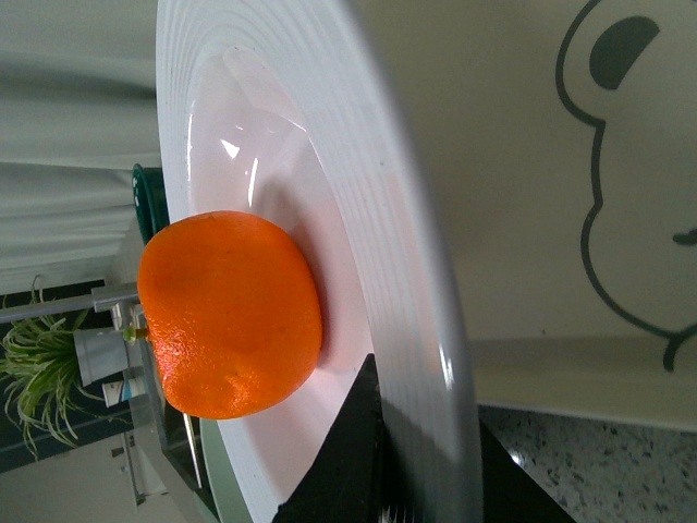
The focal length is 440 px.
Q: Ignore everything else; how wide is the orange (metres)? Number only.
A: 0.055
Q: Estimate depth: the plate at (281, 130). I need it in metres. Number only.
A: 0.149
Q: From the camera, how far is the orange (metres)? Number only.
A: 0.133
